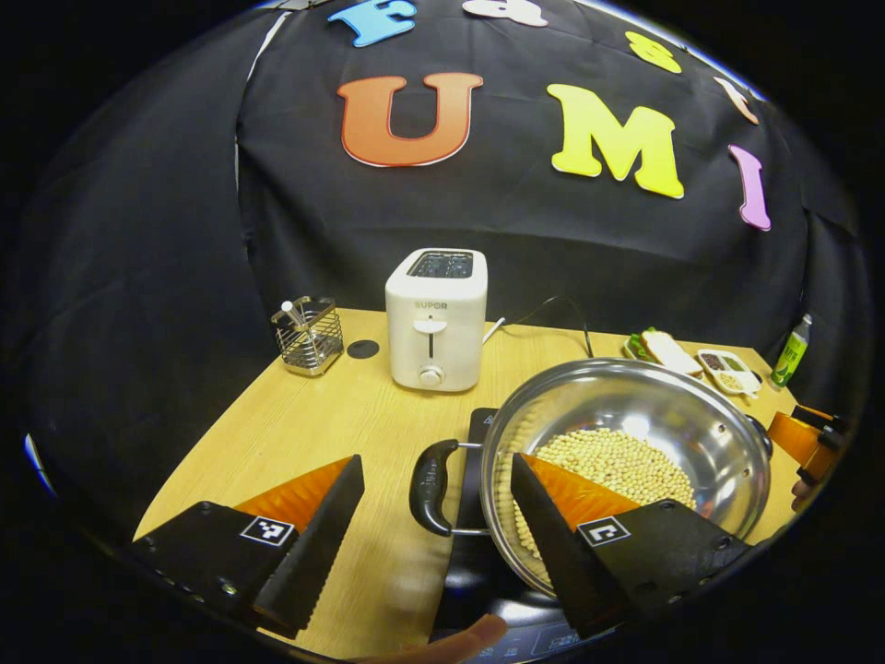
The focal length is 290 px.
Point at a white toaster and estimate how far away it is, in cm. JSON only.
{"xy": [436, 317], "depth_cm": 32.0}
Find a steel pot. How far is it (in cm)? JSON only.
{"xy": [687, 416], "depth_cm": 21.8}
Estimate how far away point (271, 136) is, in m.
0.444
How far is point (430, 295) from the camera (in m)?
0.308
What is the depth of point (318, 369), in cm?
38.6
